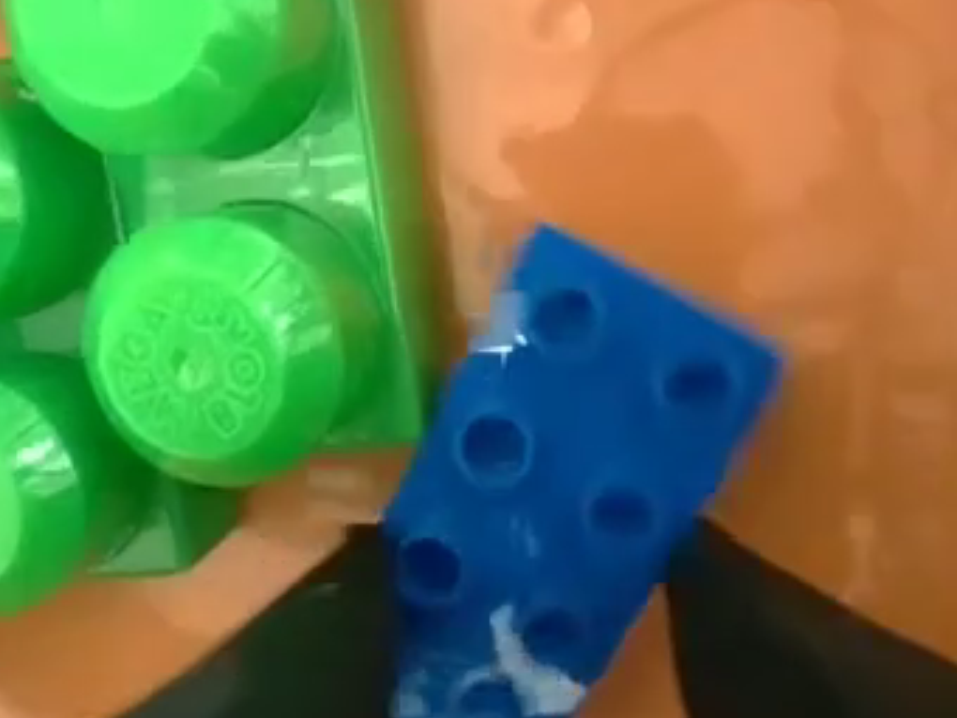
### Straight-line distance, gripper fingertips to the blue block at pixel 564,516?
approx. 0.019 metres

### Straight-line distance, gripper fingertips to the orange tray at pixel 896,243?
approx. 0.055 metres

